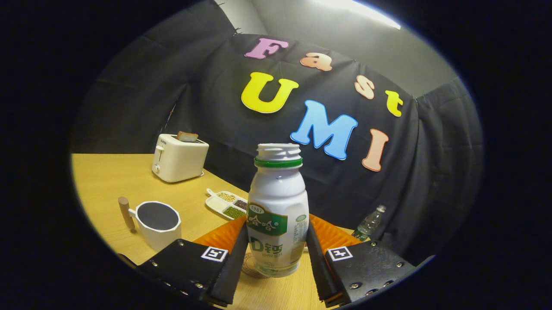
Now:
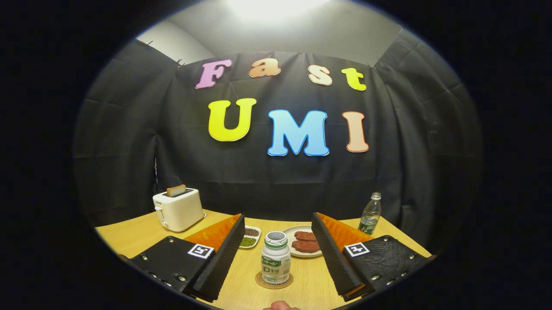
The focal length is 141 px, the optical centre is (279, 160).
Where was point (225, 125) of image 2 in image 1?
[260, 96]
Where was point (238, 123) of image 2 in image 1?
[273, 98]
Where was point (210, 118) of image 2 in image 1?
[248, 85]
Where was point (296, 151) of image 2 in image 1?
[316, 145]
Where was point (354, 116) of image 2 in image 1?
[380, 136]
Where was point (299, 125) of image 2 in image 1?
[329, 123]
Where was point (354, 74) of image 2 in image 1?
[395, 99]
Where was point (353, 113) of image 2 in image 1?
[380, 132]
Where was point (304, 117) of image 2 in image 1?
[336, 118]
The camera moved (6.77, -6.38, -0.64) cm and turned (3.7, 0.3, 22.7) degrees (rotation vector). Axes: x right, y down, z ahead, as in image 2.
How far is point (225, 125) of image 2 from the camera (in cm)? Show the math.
In image 1: (260, 96)
Lens distortion: too large to triangulate
Depth by eye ≈ 84.4 cm
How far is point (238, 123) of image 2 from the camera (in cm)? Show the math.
In image 1: (273, 98)
Lens distortion: too large to triangulate
Depth by eye ≈ 84.0 cm
